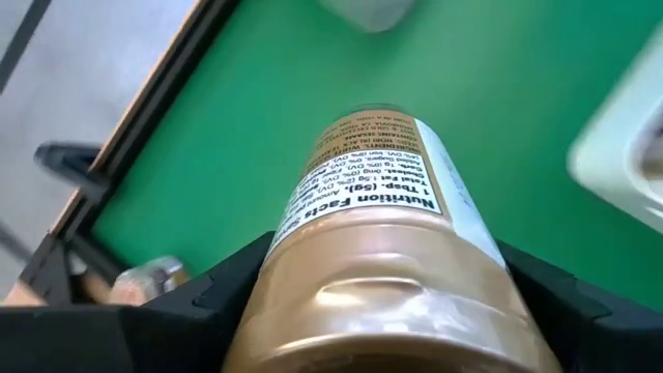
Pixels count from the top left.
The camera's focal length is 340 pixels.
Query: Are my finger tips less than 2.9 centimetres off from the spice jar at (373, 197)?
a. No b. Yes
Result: a
